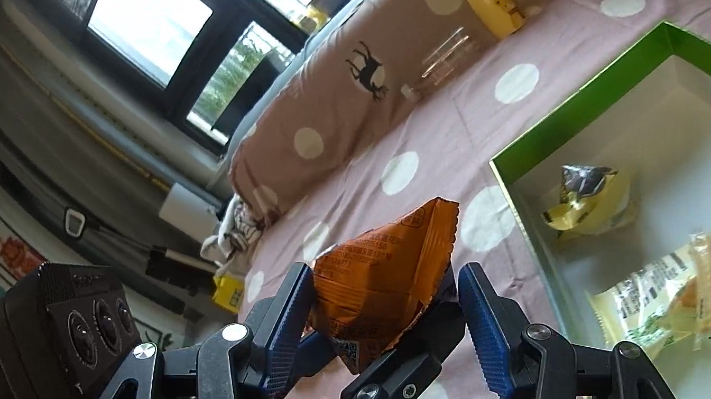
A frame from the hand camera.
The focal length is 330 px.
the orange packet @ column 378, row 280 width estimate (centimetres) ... 3.4
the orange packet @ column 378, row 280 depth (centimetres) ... 10.4
